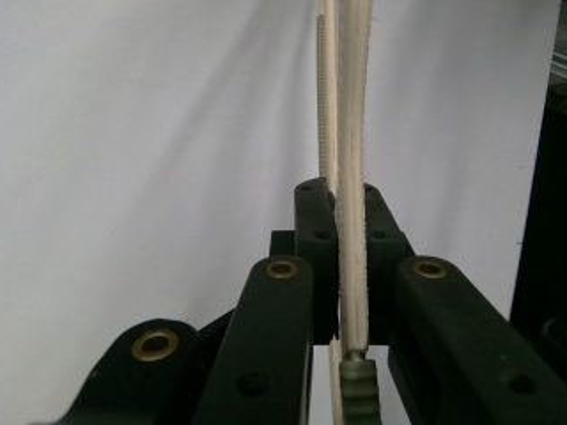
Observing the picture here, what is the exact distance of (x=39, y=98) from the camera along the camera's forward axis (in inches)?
8.44

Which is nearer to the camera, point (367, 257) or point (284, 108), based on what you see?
point (367, 257)

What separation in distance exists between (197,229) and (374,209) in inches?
4.45

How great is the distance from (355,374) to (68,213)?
0.552 feet

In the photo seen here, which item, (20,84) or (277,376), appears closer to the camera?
(277,376)

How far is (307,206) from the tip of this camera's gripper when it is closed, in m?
0.007

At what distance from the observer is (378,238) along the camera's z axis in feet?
0.294

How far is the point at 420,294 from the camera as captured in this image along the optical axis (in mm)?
69

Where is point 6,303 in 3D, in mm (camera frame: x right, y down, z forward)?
(-120, 40, 173)

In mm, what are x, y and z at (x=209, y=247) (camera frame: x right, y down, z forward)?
(-35, 17, 188)

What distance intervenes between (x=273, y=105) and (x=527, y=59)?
17.5cm

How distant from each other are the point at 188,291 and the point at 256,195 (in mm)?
57

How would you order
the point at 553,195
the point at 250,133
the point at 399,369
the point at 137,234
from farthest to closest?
the point at 553,195 > the point at 250,133 > the point at 137,234 > the point at 399,369

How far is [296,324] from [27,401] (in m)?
0.153

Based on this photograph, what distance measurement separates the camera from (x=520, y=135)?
22.2cm

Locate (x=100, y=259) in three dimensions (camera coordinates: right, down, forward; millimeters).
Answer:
(-84, 22, 183)

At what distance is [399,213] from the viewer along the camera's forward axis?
19.9 cm

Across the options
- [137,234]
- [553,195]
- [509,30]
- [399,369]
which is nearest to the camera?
[399,369]

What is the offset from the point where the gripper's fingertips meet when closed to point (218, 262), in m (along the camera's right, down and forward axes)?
(-0.042, 0.029, 0.078)

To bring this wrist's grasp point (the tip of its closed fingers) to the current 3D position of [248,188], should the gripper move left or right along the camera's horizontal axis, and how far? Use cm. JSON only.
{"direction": "left", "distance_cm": 2.9}

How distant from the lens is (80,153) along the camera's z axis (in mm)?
203

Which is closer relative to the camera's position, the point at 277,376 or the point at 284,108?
the point at 277,376

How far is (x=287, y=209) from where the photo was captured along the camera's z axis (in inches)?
7.75

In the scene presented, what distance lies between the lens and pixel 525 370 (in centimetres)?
5.1

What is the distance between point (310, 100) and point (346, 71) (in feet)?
0.497

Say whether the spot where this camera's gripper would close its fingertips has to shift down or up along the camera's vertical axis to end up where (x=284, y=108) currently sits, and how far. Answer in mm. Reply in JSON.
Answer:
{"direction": "up", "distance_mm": 55}

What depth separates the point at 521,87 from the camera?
236 mm
